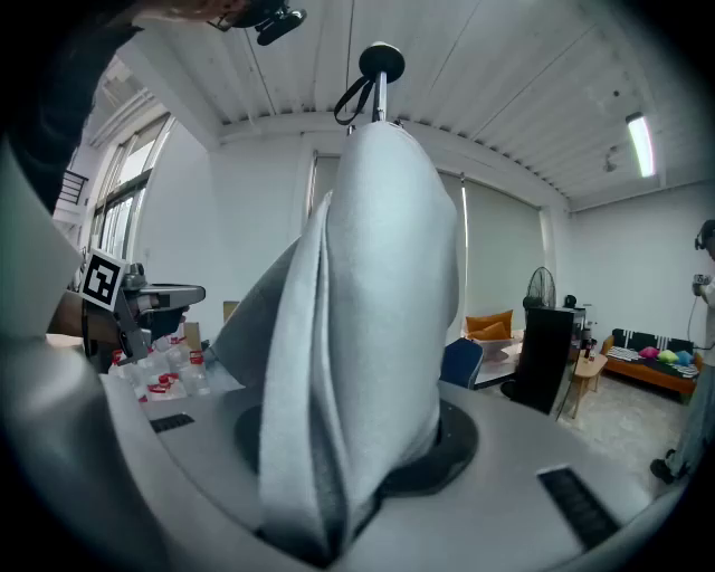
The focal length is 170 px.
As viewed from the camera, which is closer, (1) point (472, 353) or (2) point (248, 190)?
(1) point (472, 353)

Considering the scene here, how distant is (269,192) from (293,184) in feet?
0.736

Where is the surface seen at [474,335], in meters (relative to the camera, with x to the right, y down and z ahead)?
(1.209, 0.513, 1.520)

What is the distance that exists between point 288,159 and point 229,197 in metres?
0.667

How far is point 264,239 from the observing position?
1.308 meters

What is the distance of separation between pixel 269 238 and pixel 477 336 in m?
2.177

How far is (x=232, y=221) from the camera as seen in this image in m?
1.269

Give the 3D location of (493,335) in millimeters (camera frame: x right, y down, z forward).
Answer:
(1354, 493, 1392)

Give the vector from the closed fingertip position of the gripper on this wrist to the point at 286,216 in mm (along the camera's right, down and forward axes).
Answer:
(-606, -658, 1220)

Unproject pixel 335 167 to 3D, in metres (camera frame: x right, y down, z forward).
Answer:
(-0.235, -1.262, 1.558)

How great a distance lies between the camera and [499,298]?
1.818m

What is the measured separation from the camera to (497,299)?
1.815 m

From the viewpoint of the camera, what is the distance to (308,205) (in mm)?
1472

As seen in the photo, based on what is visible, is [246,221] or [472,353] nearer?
[472,353]

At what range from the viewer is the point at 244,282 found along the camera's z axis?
50.72 inches

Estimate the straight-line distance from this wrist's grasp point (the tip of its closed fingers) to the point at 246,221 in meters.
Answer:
1.659

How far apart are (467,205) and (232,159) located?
8.813 feet

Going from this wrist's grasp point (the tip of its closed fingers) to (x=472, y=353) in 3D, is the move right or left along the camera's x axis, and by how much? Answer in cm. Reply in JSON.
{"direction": "right", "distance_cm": 77.4}

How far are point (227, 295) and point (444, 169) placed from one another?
2656mm

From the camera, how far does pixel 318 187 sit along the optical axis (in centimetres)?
154.4

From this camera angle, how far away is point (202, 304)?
123.5 cm

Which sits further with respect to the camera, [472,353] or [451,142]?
[451,142]

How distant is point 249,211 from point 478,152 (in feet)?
8.607

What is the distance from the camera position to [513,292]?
1845 millimetres
